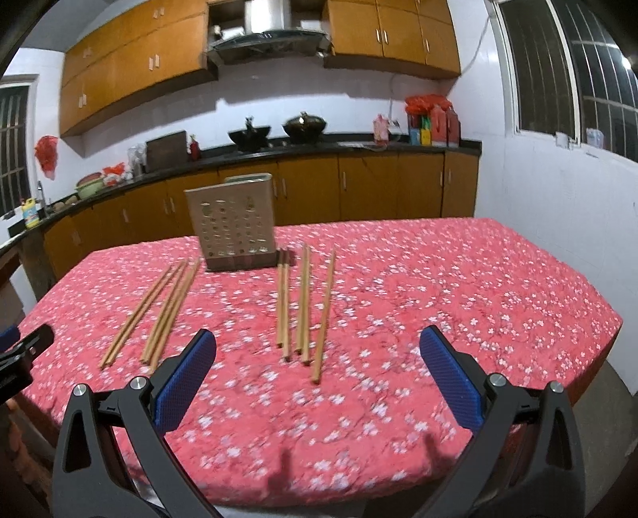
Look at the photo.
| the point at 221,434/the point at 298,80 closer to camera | the point at 221,434 |
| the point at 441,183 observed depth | 1.6 metres |
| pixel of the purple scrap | not in this picture |
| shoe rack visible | N |
